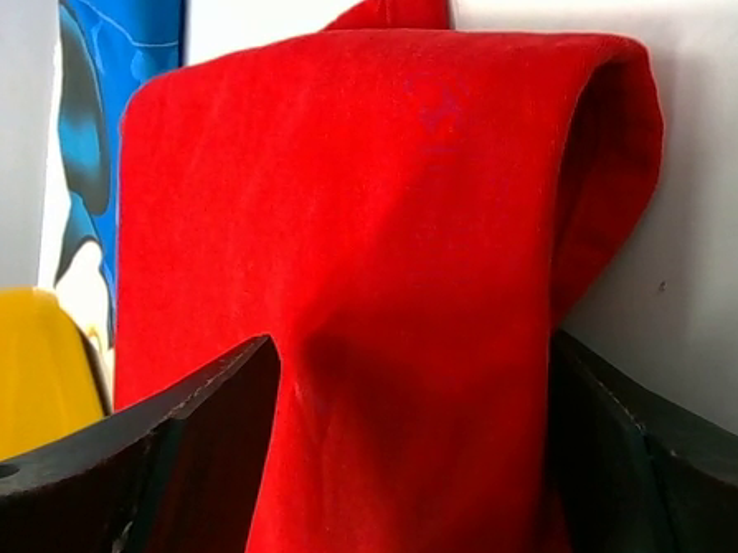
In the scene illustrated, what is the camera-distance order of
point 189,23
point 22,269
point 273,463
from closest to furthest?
point 273,463 < point 189,23 < point 22,269

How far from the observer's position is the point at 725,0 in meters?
0.11

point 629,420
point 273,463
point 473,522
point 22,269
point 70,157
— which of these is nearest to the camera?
point 629,420

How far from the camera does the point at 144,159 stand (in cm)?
22.5

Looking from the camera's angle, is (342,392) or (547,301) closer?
(547,301)

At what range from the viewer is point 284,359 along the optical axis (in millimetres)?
158

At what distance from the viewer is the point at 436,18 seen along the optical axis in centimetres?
16.5

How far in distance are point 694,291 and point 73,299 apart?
0.52 metres

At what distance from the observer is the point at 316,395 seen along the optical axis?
14.8 centimetres

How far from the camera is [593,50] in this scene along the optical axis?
10.2 cm

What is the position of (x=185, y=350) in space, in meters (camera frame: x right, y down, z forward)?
(-0.057, 0.023, 0.211)

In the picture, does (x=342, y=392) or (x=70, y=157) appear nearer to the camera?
(x=342, y=392)

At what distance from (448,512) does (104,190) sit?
1.359ft

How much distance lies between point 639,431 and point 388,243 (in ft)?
0.20

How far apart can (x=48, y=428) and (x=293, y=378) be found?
1.522 ft

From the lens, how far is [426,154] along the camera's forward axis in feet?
0.40

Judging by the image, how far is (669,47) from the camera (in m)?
0.12

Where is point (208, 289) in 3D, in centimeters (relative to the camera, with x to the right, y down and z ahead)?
(-4.6, 0.4, 19.7)

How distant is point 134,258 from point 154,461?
15.8 cm

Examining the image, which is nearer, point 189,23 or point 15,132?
point 189,23

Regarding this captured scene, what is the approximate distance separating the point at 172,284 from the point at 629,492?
6.53 inches

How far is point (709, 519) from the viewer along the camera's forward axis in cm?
5.9

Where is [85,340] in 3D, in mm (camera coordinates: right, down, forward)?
(-251, 57, 605)
